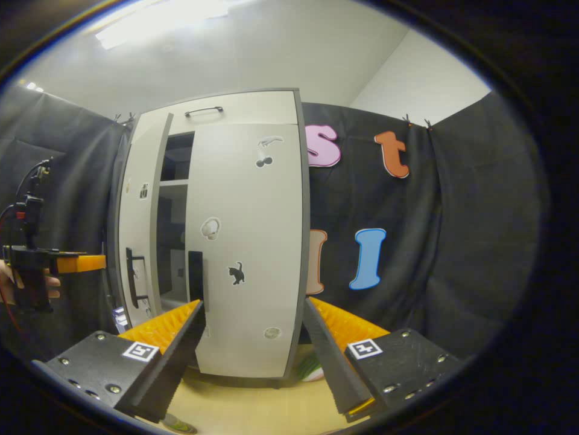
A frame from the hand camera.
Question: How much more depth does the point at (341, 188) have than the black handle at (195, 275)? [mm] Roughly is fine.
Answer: 423

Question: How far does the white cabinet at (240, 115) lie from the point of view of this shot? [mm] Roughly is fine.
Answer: 427

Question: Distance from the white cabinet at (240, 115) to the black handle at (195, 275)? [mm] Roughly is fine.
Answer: 459

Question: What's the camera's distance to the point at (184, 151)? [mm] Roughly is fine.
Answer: 545

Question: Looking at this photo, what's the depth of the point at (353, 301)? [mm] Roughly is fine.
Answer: 790

